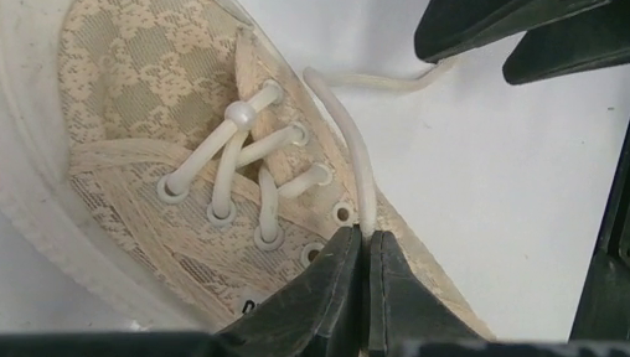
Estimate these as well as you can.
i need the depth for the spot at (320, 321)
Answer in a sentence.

The spot at (320, 321) appears at a camera distance of 84 millimeters.

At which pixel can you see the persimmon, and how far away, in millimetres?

No persimmon in view, so I can't say.

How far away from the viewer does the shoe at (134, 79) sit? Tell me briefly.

The depth at the shoe at (134, 79) is 176 millimeters.

